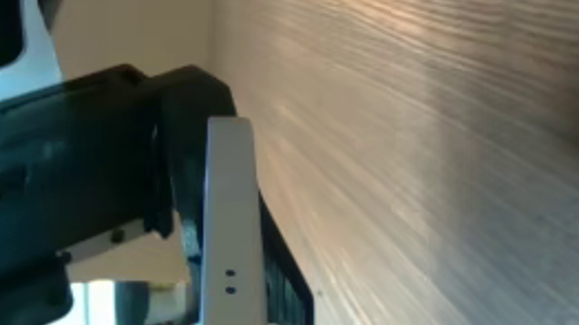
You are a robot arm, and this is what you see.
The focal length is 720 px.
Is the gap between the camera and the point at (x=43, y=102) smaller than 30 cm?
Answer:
Yes.
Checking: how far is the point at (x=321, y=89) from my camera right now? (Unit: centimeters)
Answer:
That's 42.0 cm.
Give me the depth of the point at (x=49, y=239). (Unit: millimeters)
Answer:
Depth: 210 mm.
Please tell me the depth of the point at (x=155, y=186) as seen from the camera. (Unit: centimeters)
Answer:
Close to 22.5 cm.
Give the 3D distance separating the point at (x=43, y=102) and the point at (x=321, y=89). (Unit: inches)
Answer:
Around 9.4 in, point to point.
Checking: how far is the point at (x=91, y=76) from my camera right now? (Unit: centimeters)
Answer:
Roughly 21.2 cm from the viewpoint.
